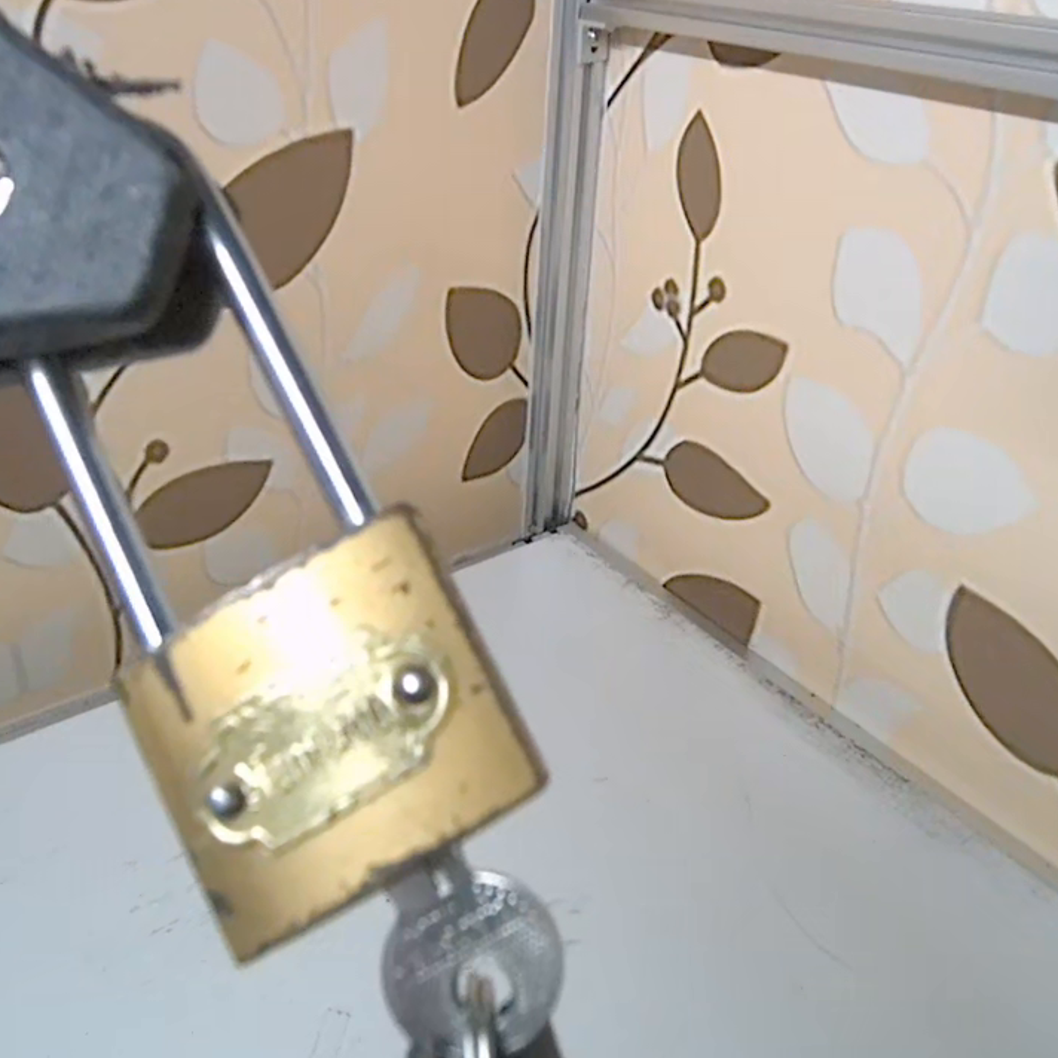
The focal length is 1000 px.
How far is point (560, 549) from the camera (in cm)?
87.7
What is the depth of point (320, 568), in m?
0.084
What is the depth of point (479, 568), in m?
0.848
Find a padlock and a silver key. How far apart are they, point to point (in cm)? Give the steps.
Padlock: pixel (326, 721), depth ≈ 8.3 cm
Silver key: pixel (485, 932), depth ≈ 8.6 cm
Offset across the image ≈ 2.2 cm
Depth offset = 8.6 - 8.3 = 0.3 cm
Total distance = sqrt(offset across the image^2 + depth offset^2) = sqrt(2.2^2 + 0.3^2) = 2.2 cm
